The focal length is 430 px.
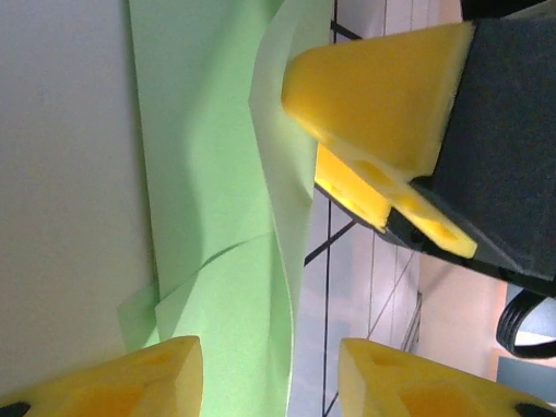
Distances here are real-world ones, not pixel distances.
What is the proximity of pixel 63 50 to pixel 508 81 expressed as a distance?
85 mm

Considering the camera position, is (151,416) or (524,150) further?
(524,150)

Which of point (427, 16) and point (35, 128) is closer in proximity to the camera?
point (35, 128)

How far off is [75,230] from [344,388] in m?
0.06

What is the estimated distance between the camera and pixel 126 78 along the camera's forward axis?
0.277 ft

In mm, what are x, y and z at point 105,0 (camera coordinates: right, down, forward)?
(-32, -39, 78)

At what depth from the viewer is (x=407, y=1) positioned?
0.34m

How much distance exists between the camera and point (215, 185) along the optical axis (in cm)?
11.7

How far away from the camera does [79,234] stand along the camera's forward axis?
7.8 centimetres

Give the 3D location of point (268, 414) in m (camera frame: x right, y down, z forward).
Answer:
(-0.004, 0.075, 0.158)

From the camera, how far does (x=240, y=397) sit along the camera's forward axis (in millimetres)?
141

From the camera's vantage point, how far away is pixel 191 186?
10.7 centimetres

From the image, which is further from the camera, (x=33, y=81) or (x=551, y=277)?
(x=551, y=277)

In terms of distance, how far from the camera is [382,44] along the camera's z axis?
0.09m

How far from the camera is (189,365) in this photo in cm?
8.0

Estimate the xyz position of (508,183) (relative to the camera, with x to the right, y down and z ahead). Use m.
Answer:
(0.048, -0.005, 0.091)

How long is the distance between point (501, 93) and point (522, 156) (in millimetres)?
14

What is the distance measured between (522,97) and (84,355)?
0.10 metres

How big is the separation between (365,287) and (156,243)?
22.4 centimetres

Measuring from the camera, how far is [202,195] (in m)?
0.11

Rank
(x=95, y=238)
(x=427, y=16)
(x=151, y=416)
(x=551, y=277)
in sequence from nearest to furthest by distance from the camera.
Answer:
(x=151, y=416)
(x=95, y=238)
(x=551, y=277)
(x=427, y=16)

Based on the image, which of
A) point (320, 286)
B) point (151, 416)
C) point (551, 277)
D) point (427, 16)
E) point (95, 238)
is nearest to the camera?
point (151, 416)
